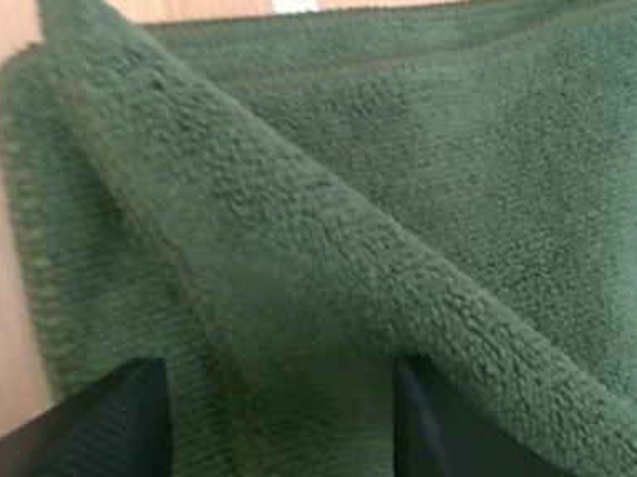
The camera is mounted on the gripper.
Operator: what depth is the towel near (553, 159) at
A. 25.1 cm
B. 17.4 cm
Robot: B
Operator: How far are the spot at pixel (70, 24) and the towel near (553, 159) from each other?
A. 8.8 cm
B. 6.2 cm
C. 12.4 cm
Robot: C
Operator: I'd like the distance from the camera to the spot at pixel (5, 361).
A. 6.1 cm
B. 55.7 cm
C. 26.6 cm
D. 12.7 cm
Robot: D
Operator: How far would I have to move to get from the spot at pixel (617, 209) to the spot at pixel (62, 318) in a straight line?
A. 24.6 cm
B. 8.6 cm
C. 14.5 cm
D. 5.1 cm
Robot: C
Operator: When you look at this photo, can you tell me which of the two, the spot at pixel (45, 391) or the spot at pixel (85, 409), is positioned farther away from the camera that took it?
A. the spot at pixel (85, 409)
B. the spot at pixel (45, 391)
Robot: B
